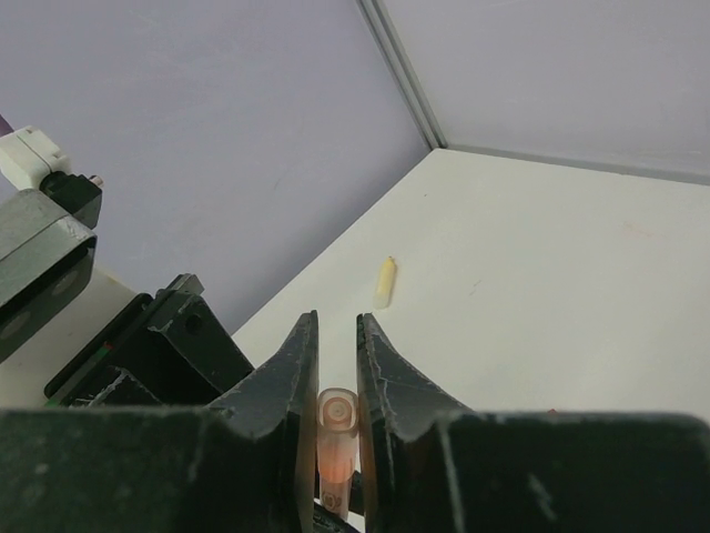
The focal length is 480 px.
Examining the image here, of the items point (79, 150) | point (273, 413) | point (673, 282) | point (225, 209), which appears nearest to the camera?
point (273, 413)

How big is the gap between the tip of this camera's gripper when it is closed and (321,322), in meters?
0.59

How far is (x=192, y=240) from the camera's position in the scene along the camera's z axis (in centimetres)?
78.8

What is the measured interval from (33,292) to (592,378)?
0.48m

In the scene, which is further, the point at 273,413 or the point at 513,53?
the point at 513,53

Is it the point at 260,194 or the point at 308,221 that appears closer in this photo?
the point at 260,194

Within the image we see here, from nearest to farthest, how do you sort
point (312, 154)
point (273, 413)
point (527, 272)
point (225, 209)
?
point (273, 413), point (527, 272), point (225, 209), point (312, 154)

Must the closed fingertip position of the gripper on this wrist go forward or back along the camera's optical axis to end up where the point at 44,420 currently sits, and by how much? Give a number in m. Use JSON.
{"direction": "back", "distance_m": 0.116}

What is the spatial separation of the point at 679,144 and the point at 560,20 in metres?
0.21

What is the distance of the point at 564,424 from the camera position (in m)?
0.03

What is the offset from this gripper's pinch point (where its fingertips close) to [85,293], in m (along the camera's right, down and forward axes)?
(-0.091, -0.008, 0.018)

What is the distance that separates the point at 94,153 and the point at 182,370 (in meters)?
0.61

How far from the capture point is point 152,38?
0.67m

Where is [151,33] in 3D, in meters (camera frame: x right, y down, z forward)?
(-0.288, -0.329, 0.668)

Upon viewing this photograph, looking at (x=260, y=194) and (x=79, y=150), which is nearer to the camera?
(x=79, y=150)

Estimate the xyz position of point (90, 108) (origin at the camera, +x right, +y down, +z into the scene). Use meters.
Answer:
(-0.369, -0.220, 0.656)

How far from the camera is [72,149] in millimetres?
660

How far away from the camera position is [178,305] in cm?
17.4

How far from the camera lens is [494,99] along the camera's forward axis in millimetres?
780

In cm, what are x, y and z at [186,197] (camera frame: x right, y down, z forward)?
(-27.0, -11.1, 76.4)

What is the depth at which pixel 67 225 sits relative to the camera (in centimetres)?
13.3

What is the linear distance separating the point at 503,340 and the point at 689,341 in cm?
17.5

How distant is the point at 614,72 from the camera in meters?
0.59

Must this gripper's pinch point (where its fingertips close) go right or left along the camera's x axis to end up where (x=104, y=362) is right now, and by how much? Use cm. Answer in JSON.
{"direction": "left", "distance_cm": 7.9}

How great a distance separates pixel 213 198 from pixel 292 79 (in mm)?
237

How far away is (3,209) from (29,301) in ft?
0.09

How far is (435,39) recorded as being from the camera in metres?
0.78
